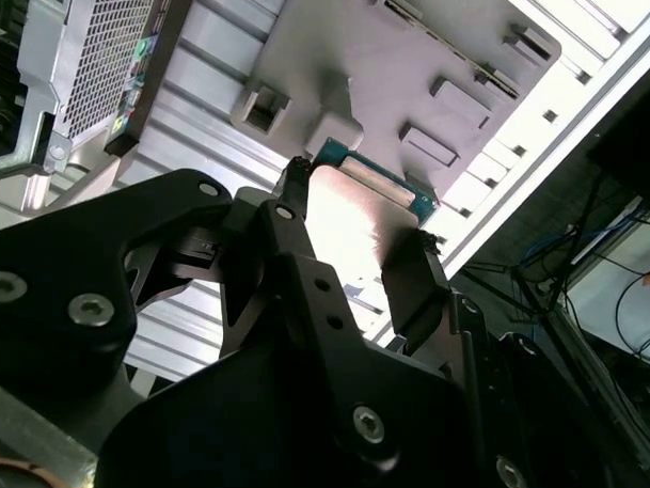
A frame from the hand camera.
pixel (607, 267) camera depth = 1322 mm
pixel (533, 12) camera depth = 344 mm
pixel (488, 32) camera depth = 348 mm
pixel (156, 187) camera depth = 96 mm
